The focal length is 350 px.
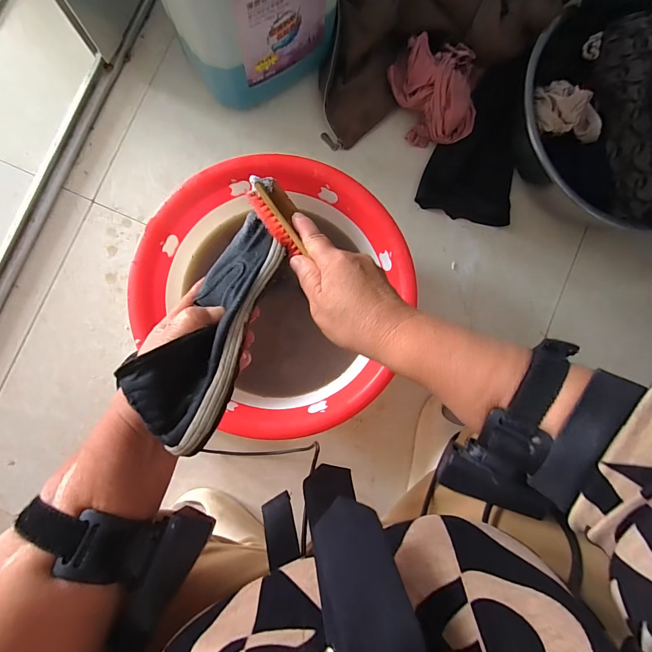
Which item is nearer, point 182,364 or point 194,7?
point 182,364

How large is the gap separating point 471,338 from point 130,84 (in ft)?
2.241

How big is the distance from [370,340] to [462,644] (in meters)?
0.164

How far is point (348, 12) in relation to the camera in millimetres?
522

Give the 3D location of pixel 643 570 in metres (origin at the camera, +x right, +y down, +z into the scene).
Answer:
(0.144, 0.111, 0.157)

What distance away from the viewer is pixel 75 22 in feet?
1.609

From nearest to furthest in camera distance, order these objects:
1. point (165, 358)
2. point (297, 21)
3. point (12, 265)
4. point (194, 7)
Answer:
point (165, 358) → point (194, 7) → point (297, 21) → point (12, 265)

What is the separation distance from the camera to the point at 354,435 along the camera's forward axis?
59.4 centimetres

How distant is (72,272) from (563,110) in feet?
2.579

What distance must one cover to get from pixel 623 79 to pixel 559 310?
1.157 ft

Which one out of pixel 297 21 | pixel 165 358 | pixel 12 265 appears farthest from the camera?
pixel 12 265

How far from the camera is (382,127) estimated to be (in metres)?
0.608

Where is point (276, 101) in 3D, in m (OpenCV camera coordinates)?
(-0.087, -0.391, 0.605)

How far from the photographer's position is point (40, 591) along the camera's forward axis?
192 millimetres

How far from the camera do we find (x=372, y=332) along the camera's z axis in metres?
0.249

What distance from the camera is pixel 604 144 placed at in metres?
0.517

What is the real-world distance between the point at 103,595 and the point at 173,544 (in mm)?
43

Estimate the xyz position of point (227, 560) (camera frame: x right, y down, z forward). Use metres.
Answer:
(-0.094, 0.223, 0.330)

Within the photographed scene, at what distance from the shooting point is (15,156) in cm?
57.8

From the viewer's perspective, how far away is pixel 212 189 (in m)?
0.469

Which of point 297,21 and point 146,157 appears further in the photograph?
point 146,157

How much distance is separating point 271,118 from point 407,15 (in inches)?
10.58

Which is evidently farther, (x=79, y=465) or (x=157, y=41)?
(x=157, y=41)
